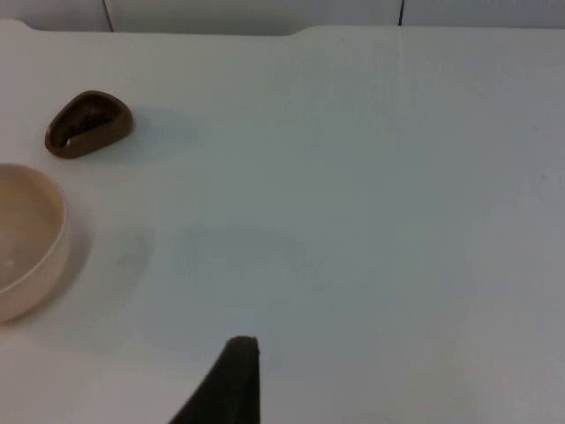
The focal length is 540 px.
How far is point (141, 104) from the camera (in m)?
0.63
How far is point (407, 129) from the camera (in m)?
0.58
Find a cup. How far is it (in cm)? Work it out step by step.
Position in the image: (88, 124)
Opposite edges: (45, 144), (125, 104)
Size in pixels = sqrt((125 - 45)^2 + (144 - 104)^2) = 89 px
True size ≈ 9.1 cm
Depth = focal length * true size / size in pixels = 540 * 9.1 / 89 = 55.2 cm
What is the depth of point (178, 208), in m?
0.52
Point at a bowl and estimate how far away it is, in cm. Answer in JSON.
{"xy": [26, 239], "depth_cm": 49.6}
